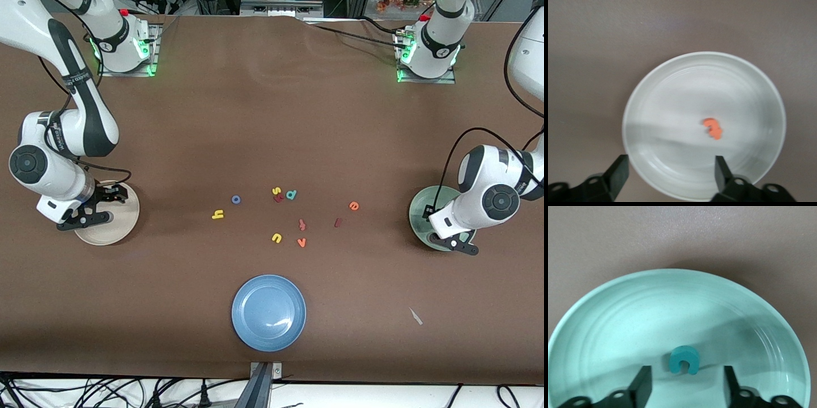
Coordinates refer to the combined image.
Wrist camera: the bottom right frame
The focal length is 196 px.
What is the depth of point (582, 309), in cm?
12.9
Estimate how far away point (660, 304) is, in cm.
13.9
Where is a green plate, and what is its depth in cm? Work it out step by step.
Position in the image: (611, 324)
Edge pixels: (548, 344), (800, 344)
Apparent size = 800 - 548 = 252 px
Actual size: about 16.8 cm
Depth = focal length * actual size / apparent size = 196 * 16.8 / 252 = 13.1 cm
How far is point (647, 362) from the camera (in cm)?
15.7
